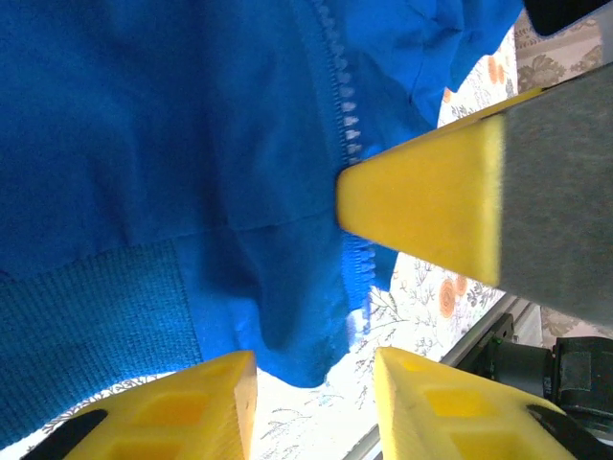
(1) Guess how far point (332, 424) is from the lens. Use centimetres.
Solution: 23.4 centimeters
(2) Which is closer to where the photo was taken from, point (321, 185) or point (497, 310)?
Solution: point (321, 185)
(3) How much further away from here is point (577, 338) than point (349, 180)? Use centimetres.
Solution: 28.6 centimeters
(4) I want to know how far point (532, 55) is from the camera. Use centimetres.
Solution: 62.3 centimeters
(5) How far into the scene is point (30, 440), counting from the camera? Use centimetres.
Solution: 11.9 centimeters
(6) How long would a straight line from point (321, 185) to point (577, 338) be? Use centimetres.
Solution: 40.8 centimeters
(7) Checking: how far is point (532, 55) from point (497, 310)? Use centimetres.
Solution: 44.3 centimeters
